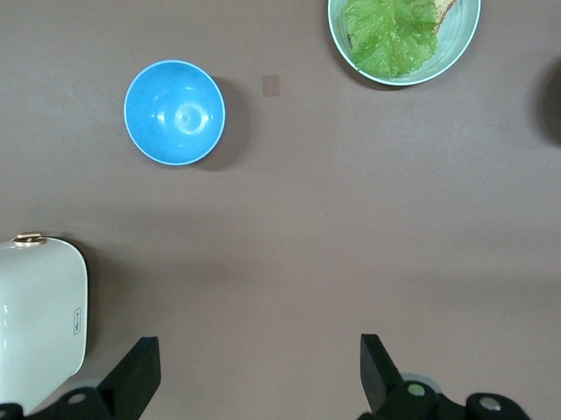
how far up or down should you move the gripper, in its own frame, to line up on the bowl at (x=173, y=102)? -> Up by 19.2 cm
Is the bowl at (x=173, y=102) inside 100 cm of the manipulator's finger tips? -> Yes
